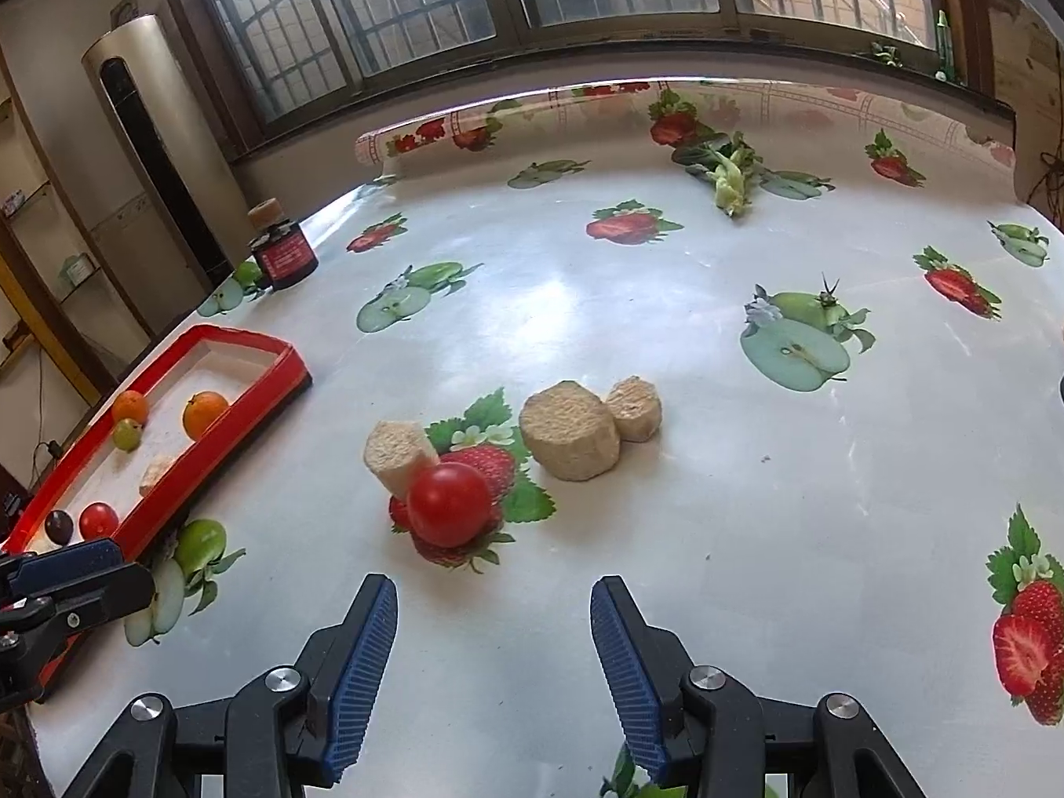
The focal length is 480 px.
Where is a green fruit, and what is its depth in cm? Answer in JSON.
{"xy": [201, 543], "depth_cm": 23.4}
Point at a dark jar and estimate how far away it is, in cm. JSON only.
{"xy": [283, 256], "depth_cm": 42.1}
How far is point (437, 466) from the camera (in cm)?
18.3
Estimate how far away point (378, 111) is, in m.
1.29
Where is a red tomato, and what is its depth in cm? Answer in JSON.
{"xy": [449, 497], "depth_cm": 17.5}
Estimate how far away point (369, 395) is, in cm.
27.3
